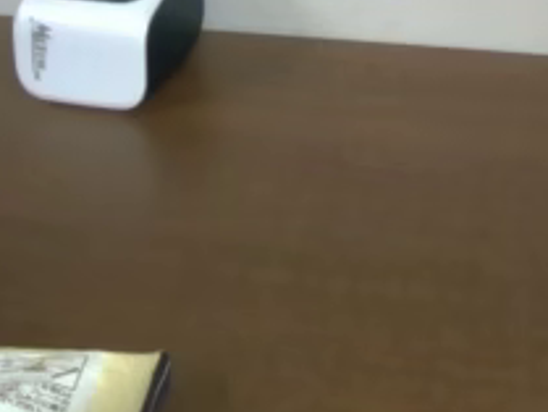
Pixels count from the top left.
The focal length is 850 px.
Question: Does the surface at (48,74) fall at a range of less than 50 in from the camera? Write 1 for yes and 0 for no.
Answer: 1

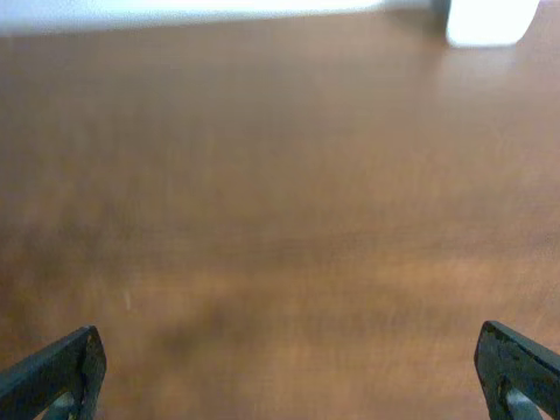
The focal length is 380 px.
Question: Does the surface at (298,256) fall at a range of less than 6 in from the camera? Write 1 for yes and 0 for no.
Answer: 0

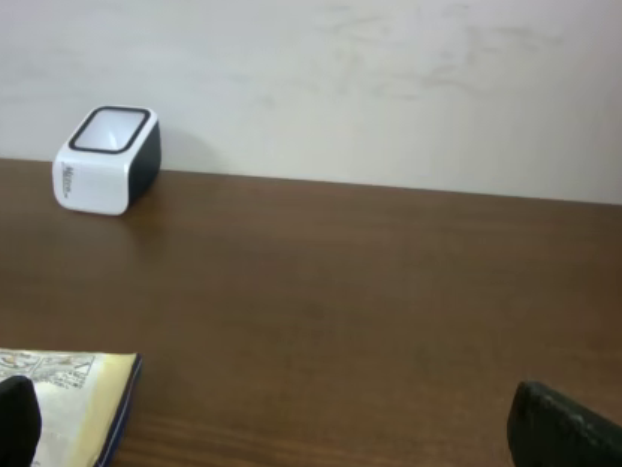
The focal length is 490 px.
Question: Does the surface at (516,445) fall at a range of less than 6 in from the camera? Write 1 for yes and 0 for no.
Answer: 1

